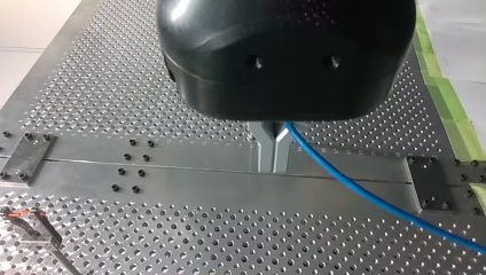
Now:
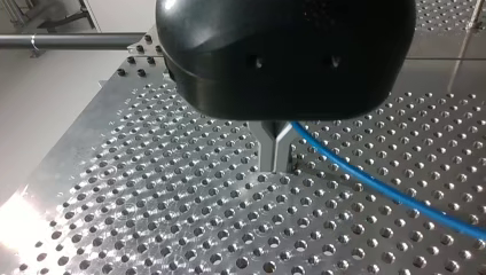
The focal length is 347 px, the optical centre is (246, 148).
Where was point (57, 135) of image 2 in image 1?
out of view
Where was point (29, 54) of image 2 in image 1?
out of view
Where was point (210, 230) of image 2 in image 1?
out of view
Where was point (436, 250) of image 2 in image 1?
out of view
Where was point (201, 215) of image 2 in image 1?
out of view
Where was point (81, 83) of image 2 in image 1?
out of view
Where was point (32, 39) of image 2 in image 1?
out of view
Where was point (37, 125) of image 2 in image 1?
out of view
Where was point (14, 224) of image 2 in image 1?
out of view
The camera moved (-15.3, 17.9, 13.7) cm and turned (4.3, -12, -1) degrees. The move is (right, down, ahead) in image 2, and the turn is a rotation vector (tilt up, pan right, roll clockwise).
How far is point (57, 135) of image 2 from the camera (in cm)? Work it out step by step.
In image 1: out of view, so can't triangulate
Depth by eye ≈ 150.8 cm
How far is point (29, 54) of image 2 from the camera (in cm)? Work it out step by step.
In image 1: out of view, so can't triangulate
Depth by eye ≈ 208.5 cm
